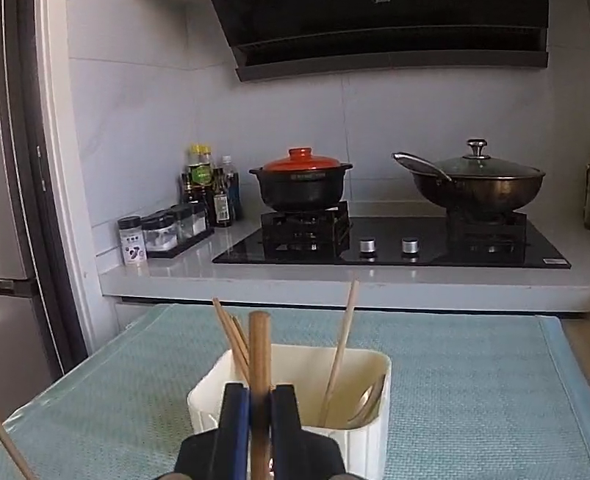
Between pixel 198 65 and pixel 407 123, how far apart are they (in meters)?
0.678

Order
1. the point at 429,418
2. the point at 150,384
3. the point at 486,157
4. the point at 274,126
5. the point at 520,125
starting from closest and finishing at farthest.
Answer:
the point at 429,418, the point at 150,384, the point at 486,157, the point at 520,125, the point at 274,126

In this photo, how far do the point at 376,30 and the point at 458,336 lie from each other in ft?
2.630

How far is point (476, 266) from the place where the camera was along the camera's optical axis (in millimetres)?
810

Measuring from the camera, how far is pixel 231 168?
4.516ft

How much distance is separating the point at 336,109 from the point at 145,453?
108.4 centimetres

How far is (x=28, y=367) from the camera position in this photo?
103.8 cm

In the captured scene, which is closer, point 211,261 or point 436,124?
point 211,261

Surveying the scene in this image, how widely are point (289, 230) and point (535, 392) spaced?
0.687 metres

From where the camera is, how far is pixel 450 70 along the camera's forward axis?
1.168 meters

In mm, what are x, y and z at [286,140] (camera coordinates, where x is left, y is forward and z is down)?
(24, 1351, -301)

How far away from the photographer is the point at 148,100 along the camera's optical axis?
1146 millimetres

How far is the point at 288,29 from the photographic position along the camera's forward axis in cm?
111.4

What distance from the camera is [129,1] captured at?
1033 mm

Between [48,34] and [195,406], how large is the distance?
0.825m

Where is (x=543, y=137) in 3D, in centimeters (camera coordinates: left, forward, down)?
(-71.2, 113.2, -30.4)

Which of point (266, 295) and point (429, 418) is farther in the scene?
point (266, 295)

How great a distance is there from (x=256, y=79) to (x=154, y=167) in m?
0.420

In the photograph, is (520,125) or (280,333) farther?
(520,125)

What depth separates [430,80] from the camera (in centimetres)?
119.3

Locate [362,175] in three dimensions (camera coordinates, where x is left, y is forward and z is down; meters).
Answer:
(-0.200, 1.316, -0.191)

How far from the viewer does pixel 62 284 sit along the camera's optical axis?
90.2 cm

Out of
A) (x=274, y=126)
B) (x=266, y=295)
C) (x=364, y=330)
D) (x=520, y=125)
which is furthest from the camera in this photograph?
(x=274, y=126)
